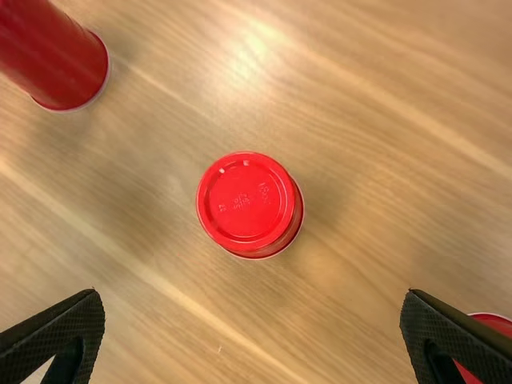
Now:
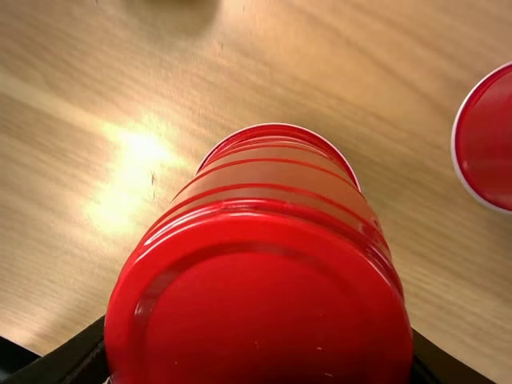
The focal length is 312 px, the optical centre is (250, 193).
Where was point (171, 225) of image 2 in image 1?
moved
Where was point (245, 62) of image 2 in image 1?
[297, 280]
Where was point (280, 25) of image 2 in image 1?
[323, 261]
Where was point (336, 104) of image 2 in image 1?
[354, 319]
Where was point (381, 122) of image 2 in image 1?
[383, 336]
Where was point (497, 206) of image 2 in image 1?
out of view
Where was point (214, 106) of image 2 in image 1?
[271, 305]
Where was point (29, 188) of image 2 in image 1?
[124, 337]
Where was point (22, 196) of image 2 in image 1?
[118, 342]
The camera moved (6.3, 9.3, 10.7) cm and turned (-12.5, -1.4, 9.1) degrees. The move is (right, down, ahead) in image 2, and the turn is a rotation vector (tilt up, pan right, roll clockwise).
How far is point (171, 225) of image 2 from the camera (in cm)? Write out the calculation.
Same point in image 1: it moved, so can't triangulate
Estimated depth ≈ 6.0 cm
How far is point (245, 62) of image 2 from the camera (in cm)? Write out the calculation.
Same point in image 1: (297, 280)
Lens distortion: small
Corrected for the turn = (297, 280) rotated by (12.5, 1.4, -9.1) degrees = (311, 202)
Parallax in y = 202 - 62 = 140 px
Pixels from centre = 202 - 193 = 9 px
Depth = (focal length * move down - pixels from centre * move ahead) / parallax = (312 * 9.3 - 9 * 10.7) / 140 = (2901.6 - 96.3) / 140 = 2805.3 / 140 = 20.0 cm
